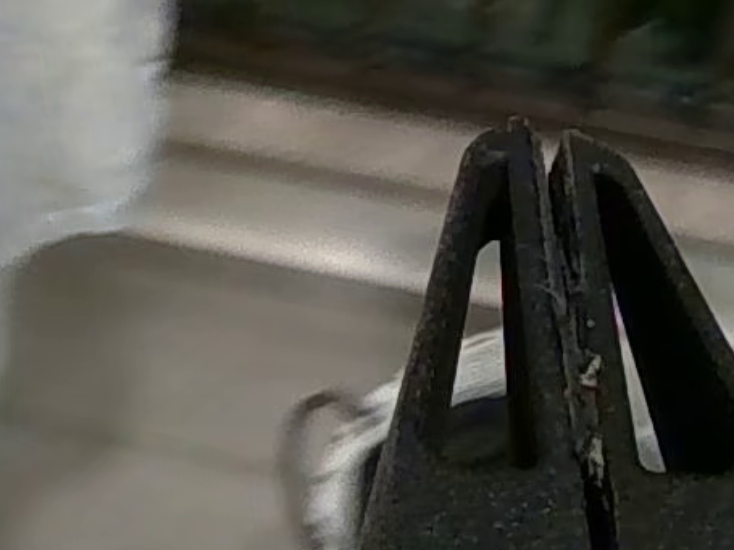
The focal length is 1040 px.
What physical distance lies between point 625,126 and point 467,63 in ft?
0.622

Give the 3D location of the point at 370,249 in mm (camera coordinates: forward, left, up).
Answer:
(1305, -9, 33)

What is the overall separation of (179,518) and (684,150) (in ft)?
2.255

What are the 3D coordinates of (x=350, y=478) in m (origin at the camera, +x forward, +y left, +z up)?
(0.868, 0.009, -0.163)

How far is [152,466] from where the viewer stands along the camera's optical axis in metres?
1.236

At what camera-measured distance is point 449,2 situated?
1121 millimetres

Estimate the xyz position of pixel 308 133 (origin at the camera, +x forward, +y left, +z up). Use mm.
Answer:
(1181, 61, 160)

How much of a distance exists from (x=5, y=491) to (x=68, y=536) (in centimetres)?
9.6

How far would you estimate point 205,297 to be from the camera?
1.379 m

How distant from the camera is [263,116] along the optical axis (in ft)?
3.931

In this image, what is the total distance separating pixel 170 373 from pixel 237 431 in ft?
0.392

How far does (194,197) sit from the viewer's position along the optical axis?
1329mm

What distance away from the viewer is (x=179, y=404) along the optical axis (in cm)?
128.6

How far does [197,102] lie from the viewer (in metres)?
1.214

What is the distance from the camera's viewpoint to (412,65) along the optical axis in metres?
1.170

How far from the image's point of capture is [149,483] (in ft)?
4.019
